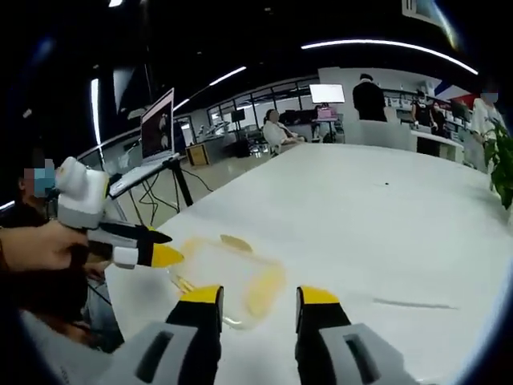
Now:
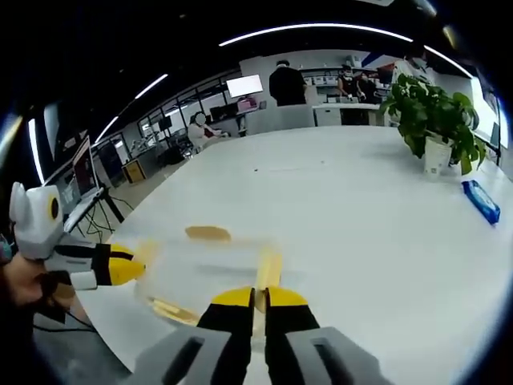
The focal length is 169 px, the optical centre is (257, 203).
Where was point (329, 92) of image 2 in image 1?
[403, 117]
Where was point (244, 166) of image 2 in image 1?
[368, 176]
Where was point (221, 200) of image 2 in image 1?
[364, 210]
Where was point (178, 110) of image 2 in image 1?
[251, 106]
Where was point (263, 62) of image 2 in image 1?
[341, 74]
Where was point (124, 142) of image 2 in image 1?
[191, 125]
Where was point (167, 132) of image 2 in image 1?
[237, 125]
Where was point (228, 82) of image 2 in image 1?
[310, 86]
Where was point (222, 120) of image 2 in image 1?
[296, 125]
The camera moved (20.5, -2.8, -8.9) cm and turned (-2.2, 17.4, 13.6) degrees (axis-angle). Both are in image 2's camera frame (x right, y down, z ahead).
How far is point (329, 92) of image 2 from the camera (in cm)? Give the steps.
Match in image 1: (403, 117)
Lens distortion: too large to triangulate
Estimated depth: about 342.8 cm
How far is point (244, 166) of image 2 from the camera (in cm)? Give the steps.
Match in image 1: (368, 176)
Lens distortion: too large to triangulate
Estimated depth: about 56.8 cm
